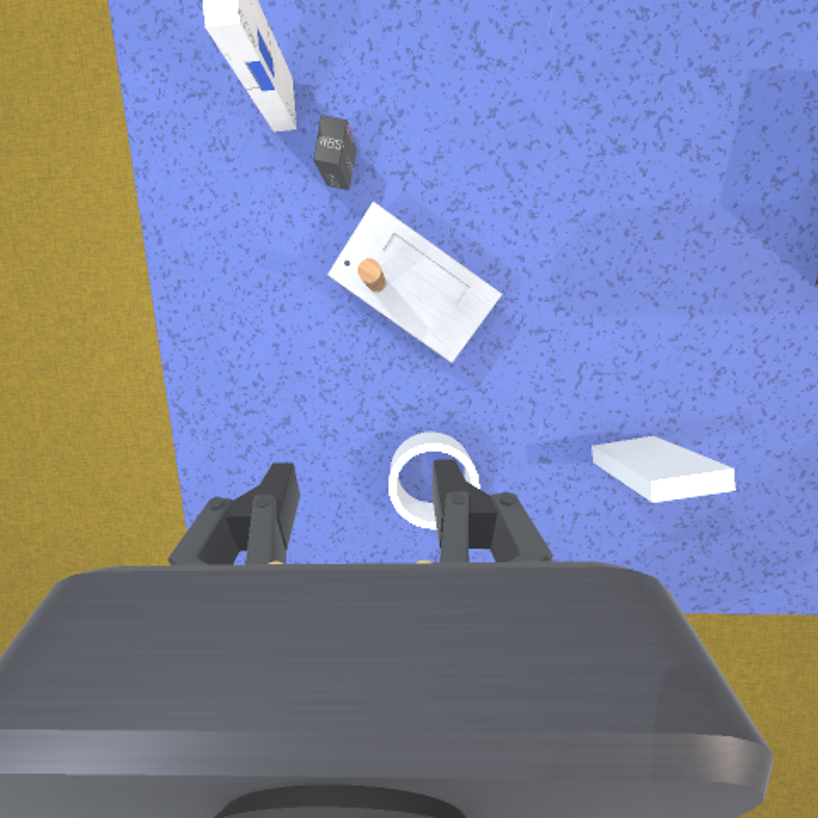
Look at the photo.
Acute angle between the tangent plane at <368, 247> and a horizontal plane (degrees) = 0
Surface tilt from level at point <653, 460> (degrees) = 90
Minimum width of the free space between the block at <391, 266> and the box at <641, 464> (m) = 0.181
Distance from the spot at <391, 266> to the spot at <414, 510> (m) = 0.249
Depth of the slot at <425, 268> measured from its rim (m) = 0.003
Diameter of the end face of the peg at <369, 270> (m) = 0.018
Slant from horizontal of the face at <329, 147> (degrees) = 0
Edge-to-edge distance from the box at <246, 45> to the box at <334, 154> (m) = 0.041
